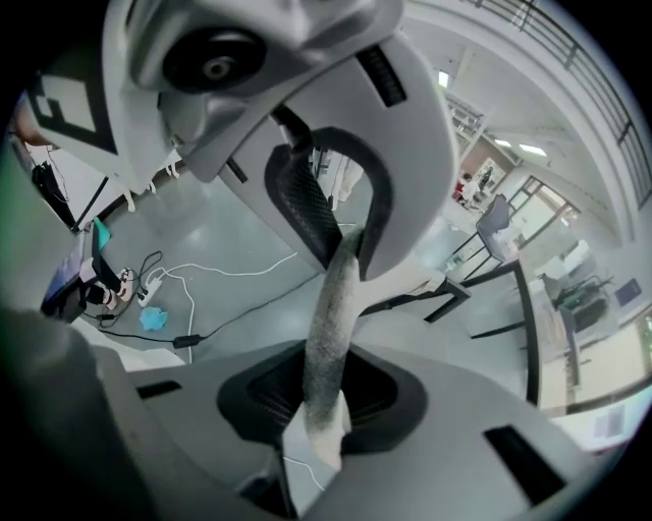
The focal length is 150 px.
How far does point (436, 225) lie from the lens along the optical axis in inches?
70.30

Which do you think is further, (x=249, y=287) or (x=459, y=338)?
(x=459, y=338)

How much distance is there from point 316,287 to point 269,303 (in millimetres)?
299

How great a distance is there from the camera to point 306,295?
905mm

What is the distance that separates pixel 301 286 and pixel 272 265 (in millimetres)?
236

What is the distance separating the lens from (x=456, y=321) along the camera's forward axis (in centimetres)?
106.7

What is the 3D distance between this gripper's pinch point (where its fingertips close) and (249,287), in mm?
881

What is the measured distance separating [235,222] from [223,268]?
0.415 metres

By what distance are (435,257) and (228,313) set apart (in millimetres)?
1809

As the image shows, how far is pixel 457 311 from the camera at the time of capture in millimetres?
1119

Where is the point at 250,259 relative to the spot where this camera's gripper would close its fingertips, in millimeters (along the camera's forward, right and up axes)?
(833, -507, 69)

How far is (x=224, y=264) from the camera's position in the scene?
881mm

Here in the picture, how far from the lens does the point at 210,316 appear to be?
699 millimetres

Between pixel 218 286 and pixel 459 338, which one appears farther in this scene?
pixel 459 338

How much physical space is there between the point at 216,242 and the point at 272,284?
21.10 inches

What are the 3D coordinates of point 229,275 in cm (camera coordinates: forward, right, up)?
(85.1, -61.2, -8.0)

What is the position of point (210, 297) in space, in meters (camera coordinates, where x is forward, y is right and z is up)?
(0.751, -0.688, -0.206)

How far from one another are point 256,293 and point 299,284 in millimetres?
262

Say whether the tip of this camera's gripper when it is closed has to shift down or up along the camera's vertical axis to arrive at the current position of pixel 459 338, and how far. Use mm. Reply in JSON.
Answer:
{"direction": "down", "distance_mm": 597}

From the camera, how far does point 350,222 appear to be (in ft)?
4.462

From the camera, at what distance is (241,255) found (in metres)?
0.940

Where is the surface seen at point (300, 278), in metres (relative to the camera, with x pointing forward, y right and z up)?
(0.959, -0.182, -0.102)

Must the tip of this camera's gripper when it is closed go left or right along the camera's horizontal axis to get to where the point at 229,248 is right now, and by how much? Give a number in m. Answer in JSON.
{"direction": "left", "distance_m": 0.674}

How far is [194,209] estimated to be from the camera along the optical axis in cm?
106.2
